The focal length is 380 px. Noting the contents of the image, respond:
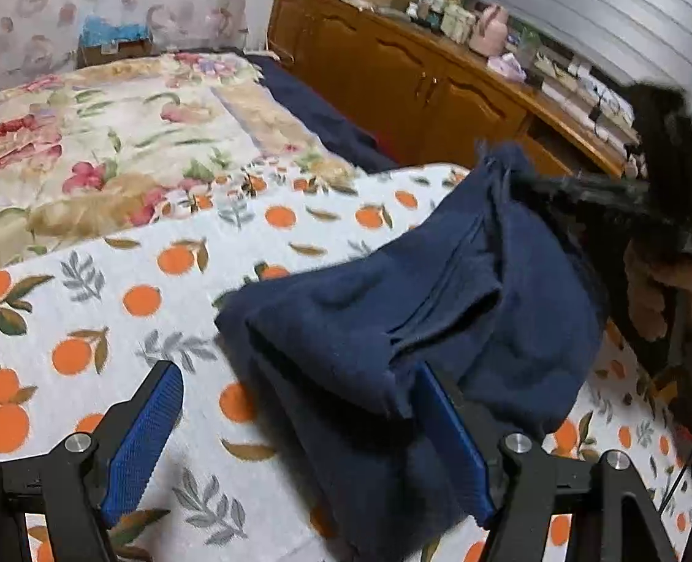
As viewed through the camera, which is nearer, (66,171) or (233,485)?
(233,485)

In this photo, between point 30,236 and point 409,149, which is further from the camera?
point 409,149

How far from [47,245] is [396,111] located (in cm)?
125.7

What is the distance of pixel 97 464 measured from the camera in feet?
0.20

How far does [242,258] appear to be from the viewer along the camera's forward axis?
20.3cm

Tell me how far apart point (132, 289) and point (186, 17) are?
176.5 centimetres

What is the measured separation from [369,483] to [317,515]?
0.103 ft

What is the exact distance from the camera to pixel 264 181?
2.048 feet

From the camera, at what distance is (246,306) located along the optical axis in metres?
0.16

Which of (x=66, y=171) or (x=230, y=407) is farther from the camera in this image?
(x=66, y=171)

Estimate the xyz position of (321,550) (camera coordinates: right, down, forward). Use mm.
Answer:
(-6, 108, 125)

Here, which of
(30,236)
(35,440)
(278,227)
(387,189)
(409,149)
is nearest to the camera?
(35,440)

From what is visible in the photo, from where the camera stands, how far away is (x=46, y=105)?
63.9cm

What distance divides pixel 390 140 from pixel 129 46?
1.13 metres

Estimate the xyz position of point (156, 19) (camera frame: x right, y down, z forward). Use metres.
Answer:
(-0.802, -1.172, 1.235)

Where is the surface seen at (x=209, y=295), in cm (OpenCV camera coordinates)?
(-6.8, 0.8, 18.1)

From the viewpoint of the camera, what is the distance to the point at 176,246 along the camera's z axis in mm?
193

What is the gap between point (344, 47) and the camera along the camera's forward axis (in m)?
1.38

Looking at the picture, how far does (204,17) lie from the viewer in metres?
1.36

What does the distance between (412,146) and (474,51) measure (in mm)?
477

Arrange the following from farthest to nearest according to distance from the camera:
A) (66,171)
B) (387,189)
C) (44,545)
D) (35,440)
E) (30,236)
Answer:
(66,171) > (30,236) > (387,189) > (35,440) > (44,545)

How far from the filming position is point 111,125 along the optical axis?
65.2 centimetres

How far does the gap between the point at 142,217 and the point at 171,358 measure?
1.354ft
